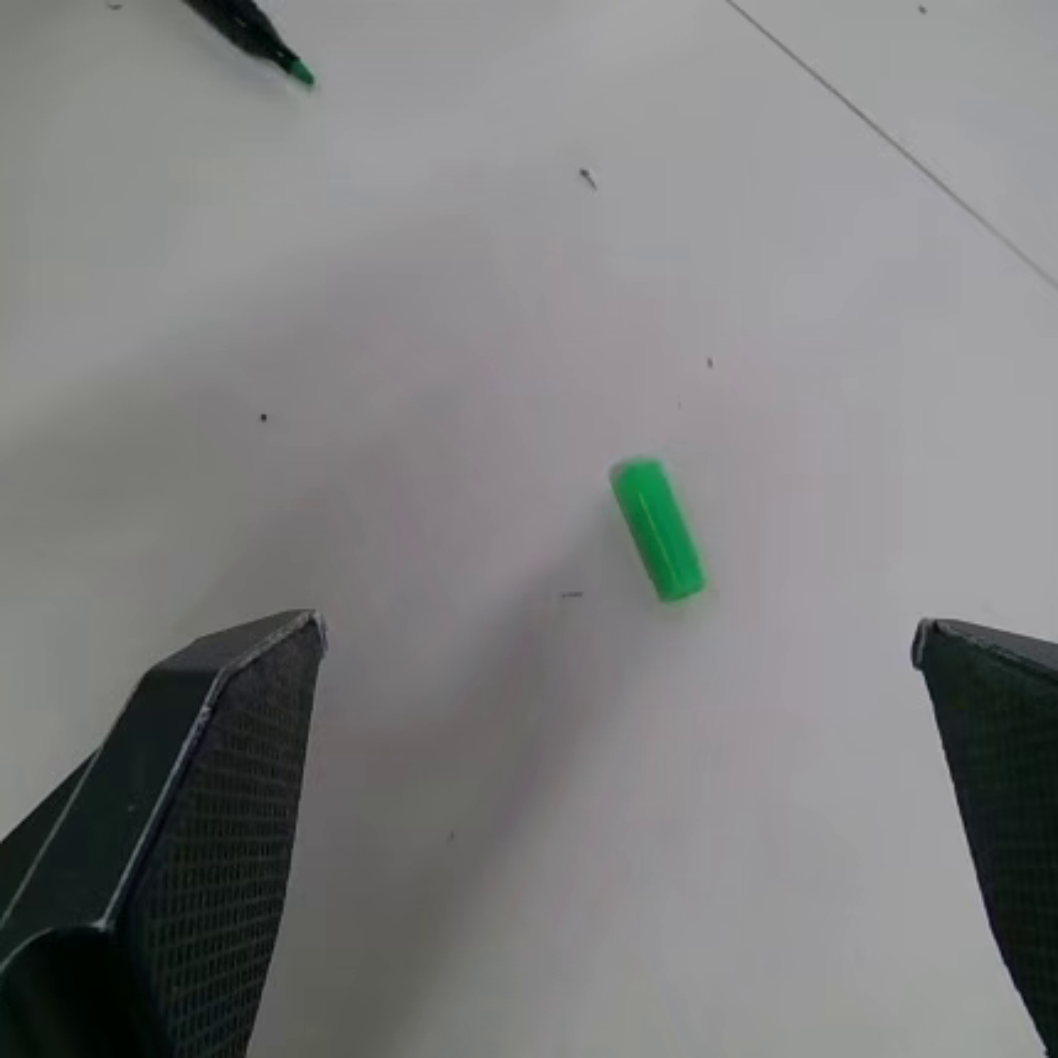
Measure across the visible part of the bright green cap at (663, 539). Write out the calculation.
Actual size ≈ 3.1 cm
Edge pixels: (630, 458), (686, 595)
Size in pixels = sqrt((686 - 630)^2 + (595 - 458)^2) = 148 px
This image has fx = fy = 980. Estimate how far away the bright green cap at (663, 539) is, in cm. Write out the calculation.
Distance = focal length * actual size / size in pixels = 980 * 3.1 / 148 = 20.5 cm
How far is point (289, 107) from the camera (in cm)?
23.3
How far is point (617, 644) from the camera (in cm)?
19.9
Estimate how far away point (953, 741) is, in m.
0.10
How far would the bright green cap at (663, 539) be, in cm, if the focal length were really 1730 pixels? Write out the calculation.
Distance = focal length * actual size / size in pixels = 1730 * 3.1 / 148 = 36.2 cm
